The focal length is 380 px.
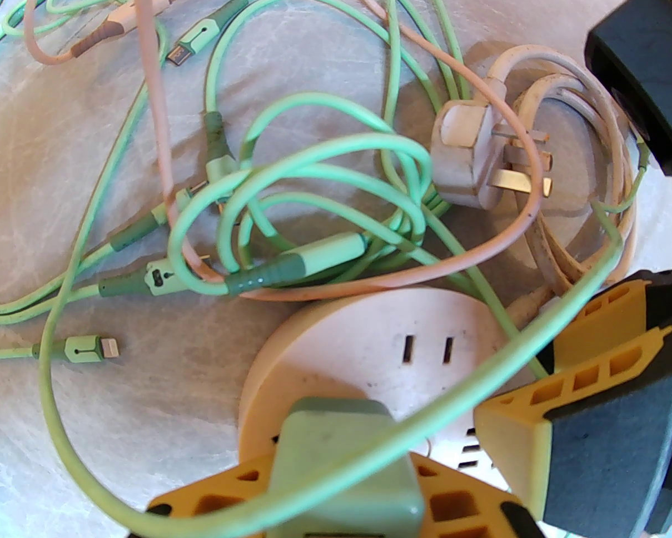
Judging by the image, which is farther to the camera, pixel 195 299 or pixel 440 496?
pixel 195 299

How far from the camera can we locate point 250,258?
0.110m

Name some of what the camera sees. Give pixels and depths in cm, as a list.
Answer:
- green block plug (339, 460): 6.0 cm
- loose white three-pin plug (467, 154): 9.3 cm
- round cream socket (361, 338): 9.5 cm

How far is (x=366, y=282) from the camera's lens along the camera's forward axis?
0.328 ft

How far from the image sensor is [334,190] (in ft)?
0.396

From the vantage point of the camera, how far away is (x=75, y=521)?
10.1 cm

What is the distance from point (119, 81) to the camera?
0.104m

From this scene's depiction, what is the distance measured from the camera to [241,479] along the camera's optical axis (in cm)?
7.2

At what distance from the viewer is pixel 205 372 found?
4.49 inches

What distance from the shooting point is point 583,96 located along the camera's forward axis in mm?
141

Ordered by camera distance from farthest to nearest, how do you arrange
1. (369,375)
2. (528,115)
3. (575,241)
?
(575,241) → (528,115) → (369,375)

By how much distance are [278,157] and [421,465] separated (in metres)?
0.099

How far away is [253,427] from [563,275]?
119 mm

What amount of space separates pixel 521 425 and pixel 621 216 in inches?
5.19

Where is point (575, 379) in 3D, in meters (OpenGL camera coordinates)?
(0.061, -0.027, -0.076)

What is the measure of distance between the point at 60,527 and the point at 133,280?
0.134m

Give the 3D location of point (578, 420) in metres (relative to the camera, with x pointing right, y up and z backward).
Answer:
(0.052, -0.032, -0.061)

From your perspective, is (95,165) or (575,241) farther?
(575,241)
